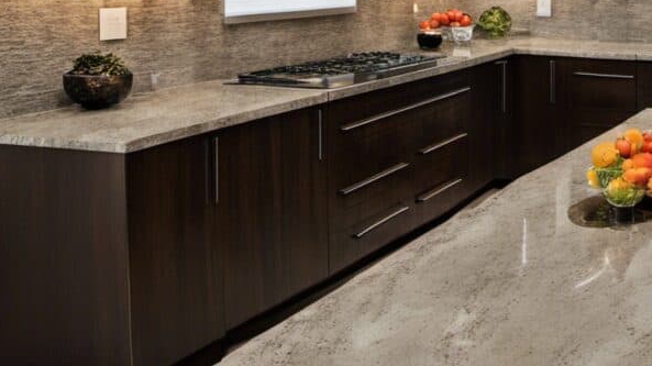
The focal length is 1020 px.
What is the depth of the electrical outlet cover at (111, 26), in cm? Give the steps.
Edges: (113, 7), (113, 41)
Physical span ≈ 13.1 cm
Apparent span = 41 − 7 = 34 px
Distance from the camera = focal length × physical span / apparent span = 1020 × 13.1 / 34 = 393.0 cm
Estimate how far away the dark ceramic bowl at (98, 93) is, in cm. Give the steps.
Edges: (62, 87), (132, 87)
Physical span ≈ 24.2 cm
Apparent span = 132 − 62 = 70 px
Distance from the camera = focal length × physical span / apparent span = 1020 × 24.2 / 70 = 352.6 cm
